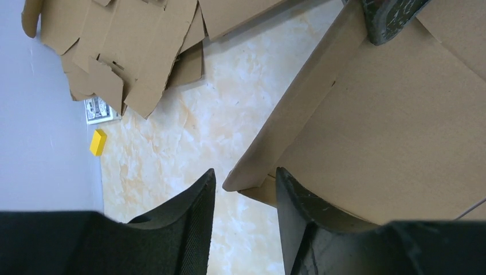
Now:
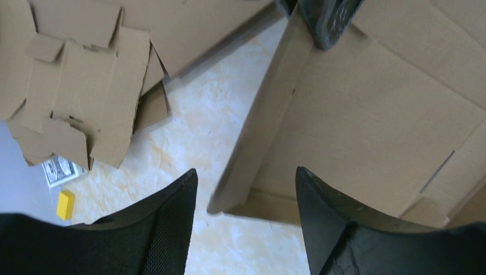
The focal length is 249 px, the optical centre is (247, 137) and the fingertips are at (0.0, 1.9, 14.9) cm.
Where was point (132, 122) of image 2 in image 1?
[166, 78]
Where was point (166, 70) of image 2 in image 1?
[207, 32]
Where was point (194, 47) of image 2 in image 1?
[238, 13]
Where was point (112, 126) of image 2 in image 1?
[148, 78]
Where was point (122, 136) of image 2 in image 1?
[155, 89]
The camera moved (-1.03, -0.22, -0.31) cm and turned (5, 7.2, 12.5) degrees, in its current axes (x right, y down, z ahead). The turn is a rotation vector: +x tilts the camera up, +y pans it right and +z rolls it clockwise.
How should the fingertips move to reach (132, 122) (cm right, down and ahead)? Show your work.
In image 1: (166, 78)
Lens distortion: small, but the parallax is too slight for a reliable depth
Depth by eye ≈ 32.4 cm
Right of the camera = (x - centre x) · depth / focal length = (132 - 247) · 32.4 / 249 = -15.0 cm
Down from the camera = (y - centre y) · depth / focal length = (122 - 137) · 32.4 / 249 = -2.0 cm
From the fingertips = (right, down, depth) - fingertips = (-15.0, -2.0, 32.4) - (0.0, 1.9, 14.9) = (-15.0, -3.9, 17.5) cm
If I closed now, would that point be between the fingertips? no
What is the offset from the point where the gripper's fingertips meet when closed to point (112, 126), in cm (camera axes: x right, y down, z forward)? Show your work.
In image 1: (148, 78)
Lens distortion: small
Corrected for the turn = (148, 78) rotated by (-5, -7.2, -12.5) degrees = (103, 125)
Disparity in x = 103 - 112 = -9 px, too small to triangulate
Depth by eye ≈ 33.7 cm
Right of the camera = (x - centre x) · depth / focal length = (112 - 247) · 33.7 / 249 = -18.3 cm
Down from the camera = (y - centre y) · depth / focal length = (126 - 137) · 33.7 / 249 = -1.5 cm
From the fingertips = (right, down, depth) - fingertips = (-18.3, -1.5, 33.7) - (0.0, 1.9, 14.9) = (-18.3, -3.4, 18.8) cm
If I closed now, would that point be between the fingertips? no
